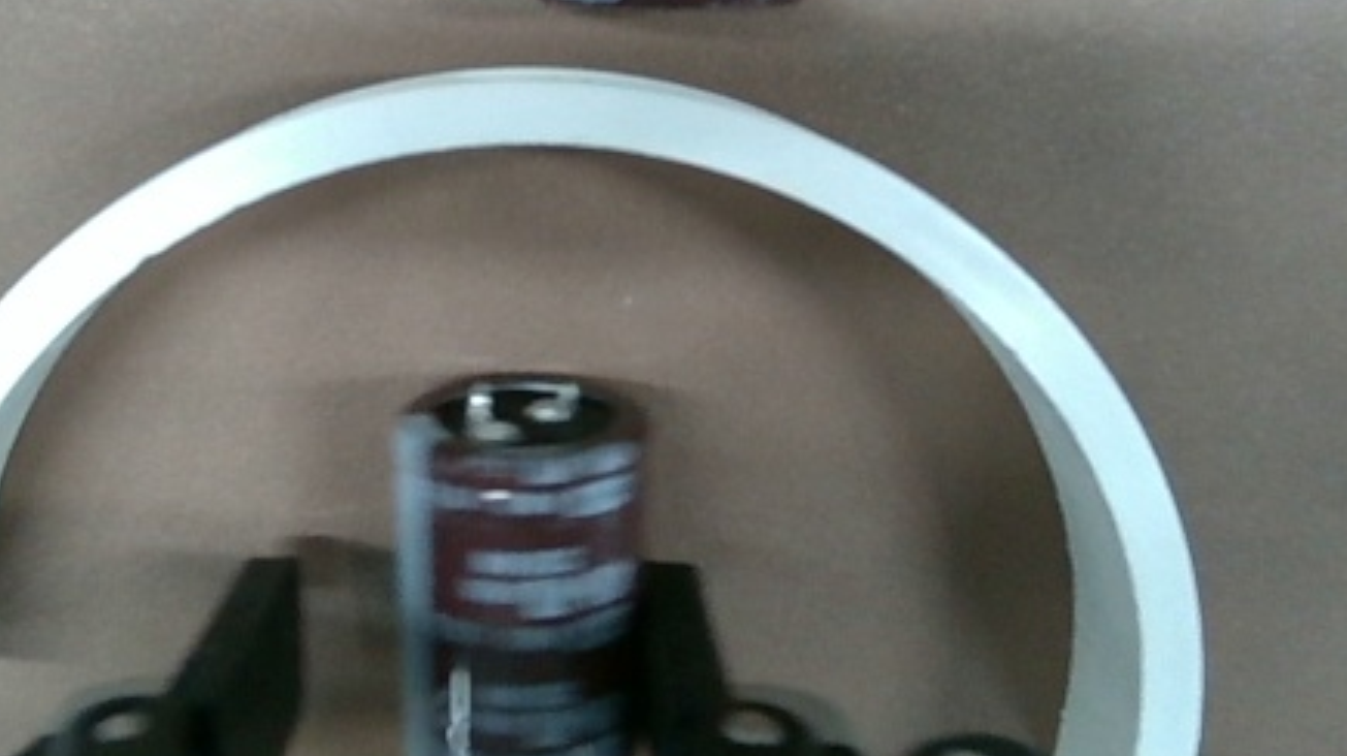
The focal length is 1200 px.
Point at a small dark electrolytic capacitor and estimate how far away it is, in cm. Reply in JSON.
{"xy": [521, 590], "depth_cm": 13.2}
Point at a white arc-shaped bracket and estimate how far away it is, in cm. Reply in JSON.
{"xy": [565, 116], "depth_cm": 12.6}
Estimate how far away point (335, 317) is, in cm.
15.6
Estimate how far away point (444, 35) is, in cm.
14.9
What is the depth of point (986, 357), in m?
0.16
